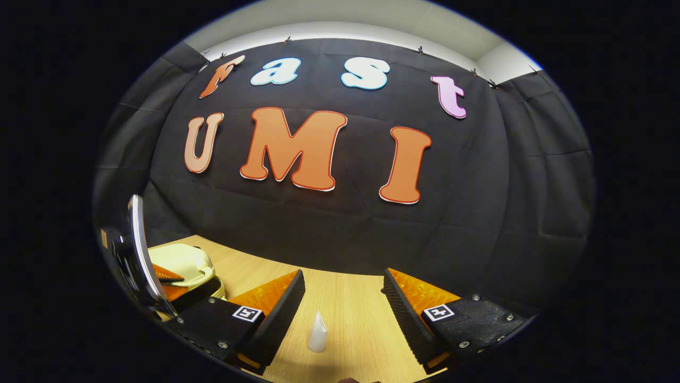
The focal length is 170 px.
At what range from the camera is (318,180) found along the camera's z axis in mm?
560

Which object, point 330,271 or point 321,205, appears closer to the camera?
point 321,205

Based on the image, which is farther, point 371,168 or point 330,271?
point 330,271

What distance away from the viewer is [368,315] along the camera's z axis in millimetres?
397

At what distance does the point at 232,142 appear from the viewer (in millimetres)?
538

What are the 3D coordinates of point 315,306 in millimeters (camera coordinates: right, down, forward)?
(-79, 382, 417)

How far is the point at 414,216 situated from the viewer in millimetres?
593

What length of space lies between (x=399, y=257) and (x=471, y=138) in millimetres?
676

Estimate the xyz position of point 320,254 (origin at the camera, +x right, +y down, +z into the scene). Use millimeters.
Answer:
(-84, 253, 627)

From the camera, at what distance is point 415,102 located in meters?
0.538

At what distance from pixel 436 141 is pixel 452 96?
0.308 m

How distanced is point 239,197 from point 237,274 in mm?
331

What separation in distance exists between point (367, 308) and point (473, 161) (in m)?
0.774

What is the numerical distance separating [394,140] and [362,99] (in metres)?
0.218

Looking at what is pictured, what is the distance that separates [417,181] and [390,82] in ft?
1.557

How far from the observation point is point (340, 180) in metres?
0.565

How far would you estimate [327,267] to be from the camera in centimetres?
64.5

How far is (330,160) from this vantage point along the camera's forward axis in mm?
552

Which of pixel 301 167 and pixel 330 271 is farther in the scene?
pixel 330 271

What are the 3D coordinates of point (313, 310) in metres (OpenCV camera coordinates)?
(-0.085, 0.385, 0.395)

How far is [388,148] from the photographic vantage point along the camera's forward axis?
55.8cm
